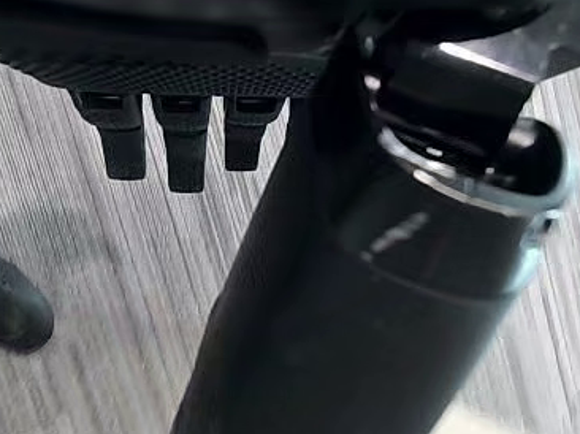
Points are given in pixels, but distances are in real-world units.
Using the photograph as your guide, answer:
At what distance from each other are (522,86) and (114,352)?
1.857 feet

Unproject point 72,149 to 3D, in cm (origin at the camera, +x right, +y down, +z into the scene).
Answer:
(-24.3, -7.5, 50.9)

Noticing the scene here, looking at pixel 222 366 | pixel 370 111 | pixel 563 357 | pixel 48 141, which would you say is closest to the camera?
pixel 370 111

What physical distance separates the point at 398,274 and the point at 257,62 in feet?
0.127

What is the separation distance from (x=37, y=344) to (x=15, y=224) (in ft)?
0.438

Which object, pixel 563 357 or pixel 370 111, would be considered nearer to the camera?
pixel 370 111

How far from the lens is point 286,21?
0.063 m

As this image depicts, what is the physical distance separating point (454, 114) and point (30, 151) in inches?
20.62

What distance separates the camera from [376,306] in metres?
0.075

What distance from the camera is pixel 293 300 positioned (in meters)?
0.080

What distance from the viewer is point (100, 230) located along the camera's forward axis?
53.1 cm

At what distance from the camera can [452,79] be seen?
6.4 centimetres

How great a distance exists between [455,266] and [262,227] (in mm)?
31

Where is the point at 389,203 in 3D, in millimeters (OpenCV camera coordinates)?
(13, -2, 67)

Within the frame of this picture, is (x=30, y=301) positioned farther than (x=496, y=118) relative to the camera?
Yes

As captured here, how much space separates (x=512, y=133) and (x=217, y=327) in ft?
0.202

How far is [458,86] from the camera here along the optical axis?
6.4cm

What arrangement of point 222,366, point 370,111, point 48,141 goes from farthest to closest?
point 48,141, point 222,366, point 370,111

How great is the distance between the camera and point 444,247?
70 millimetres

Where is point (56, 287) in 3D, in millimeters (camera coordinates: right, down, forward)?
(-259, 78, 514)

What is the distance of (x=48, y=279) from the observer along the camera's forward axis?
1.673 ft

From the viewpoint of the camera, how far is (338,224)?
0.232 ft

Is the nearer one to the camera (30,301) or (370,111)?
(370,111)
